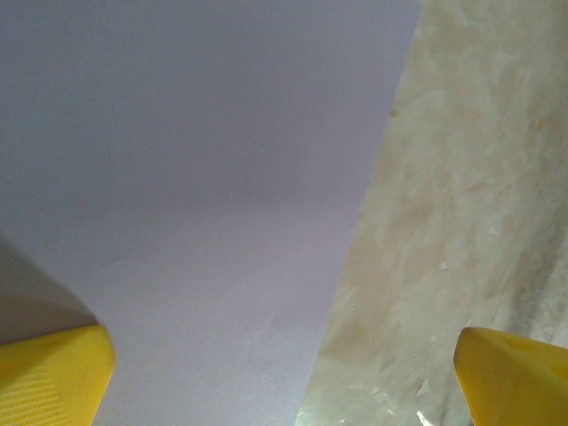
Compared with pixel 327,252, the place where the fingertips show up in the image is lower.
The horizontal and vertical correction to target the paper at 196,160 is 2.3 centimeters to the left and 4.5 centimeters up.
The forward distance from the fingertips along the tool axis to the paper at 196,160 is 2.0 centimeters.
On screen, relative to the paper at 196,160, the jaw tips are lower.
